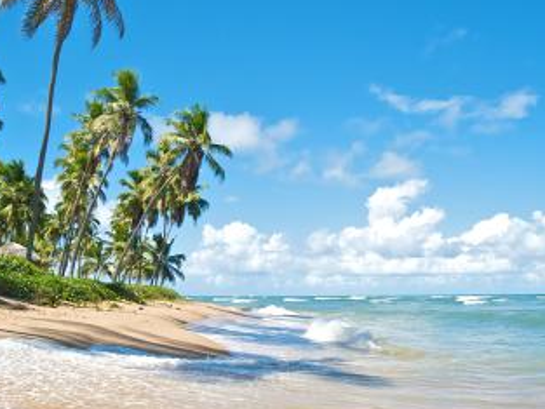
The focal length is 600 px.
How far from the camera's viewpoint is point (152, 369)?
872 centimetres

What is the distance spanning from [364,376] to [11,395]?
7.12m

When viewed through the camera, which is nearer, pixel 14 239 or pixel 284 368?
pixel 284 368

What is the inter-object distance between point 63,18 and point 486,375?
58.4ft

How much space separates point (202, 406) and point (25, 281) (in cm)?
1352

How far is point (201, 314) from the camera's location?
30.4 meters

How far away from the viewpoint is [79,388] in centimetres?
654

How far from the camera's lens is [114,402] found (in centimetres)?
613

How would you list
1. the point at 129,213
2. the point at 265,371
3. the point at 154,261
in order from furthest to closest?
the point at 154,261, the point at 129,213, the point at 265,371

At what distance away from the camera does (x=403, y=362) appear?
14349 millimetres

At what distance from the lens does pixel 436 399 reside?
29.9ft

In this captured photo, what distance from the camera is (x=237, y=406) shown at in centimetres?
683

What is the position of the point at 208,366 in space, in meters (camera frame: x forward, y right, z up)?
(10.25, -1.10, -2.77)

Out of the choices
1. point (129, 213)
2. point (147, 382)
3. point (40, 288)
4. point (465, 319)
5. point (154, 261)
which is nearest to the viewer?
point (147, 382)

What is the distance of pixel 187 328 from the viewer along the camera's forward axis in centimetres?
2019

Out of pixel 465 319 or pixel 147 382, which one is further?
pixel 465 319

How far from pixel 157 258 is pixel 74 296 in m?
36.7

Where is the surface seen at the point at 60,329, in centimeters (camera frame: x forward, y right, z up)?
(1144, -404, -239)

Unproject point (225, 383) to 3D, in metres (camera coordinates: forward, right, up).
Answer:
(8.49, -0.67, -2.55)

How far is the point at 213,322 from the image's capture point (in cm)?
2541

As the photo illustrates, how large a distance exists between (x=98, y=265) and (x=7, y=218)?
60.8 ft

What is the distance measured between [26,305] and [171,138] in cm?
2073

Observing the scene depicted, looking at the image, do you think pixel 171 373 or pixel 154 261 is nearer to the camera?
pixel 171 373
